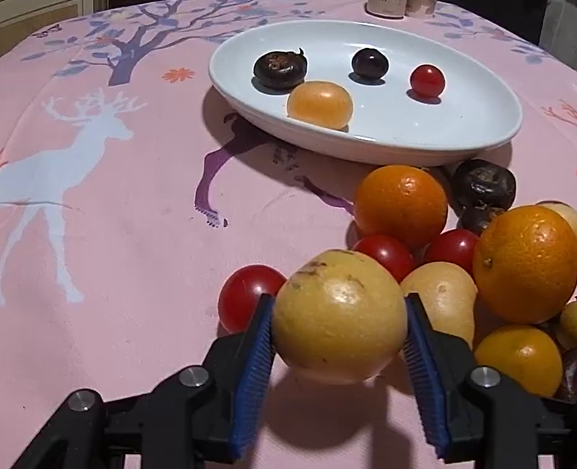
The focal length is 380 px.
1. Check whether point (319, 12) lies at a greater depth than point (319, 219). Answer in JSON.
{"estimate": true}
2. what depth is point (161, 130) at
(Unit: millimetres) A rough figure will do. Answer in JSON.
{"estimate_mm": 266}
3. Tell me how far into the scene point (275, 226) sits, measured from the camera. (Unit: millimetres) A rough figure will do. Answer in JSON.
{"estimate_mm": 202}
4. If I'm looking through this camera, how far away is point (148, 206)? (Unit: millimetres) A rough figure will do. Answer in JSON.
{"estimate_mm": 210}
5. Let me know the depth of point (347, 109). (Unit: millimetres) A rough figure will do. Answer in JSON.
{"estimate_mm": 244}
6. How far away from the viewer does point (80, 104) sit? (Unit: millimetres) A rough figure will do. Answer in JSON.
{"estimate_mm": 297}
